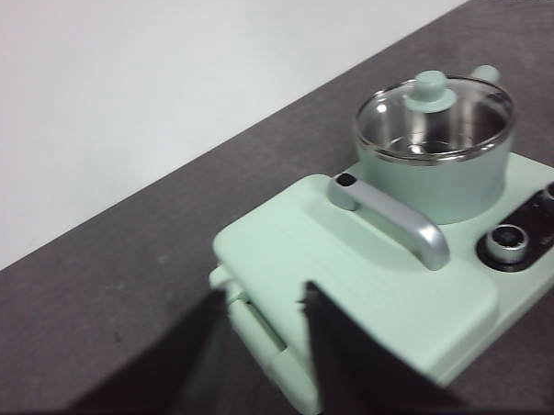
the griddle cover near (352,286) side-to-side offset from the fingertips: 7.4 cm right
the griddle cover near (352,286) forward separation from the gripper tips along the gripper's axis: 21.2 cm
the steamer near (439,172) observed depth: 39.0 cm
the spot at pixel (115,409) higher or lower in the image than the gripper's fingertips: lower
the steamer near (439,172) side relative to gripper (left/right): right
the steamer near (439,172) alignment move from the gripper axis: 16.0 cm right / 4.6 cm down
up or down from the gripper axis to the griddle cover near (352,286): down
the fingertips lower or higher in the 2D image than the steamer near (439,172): lower
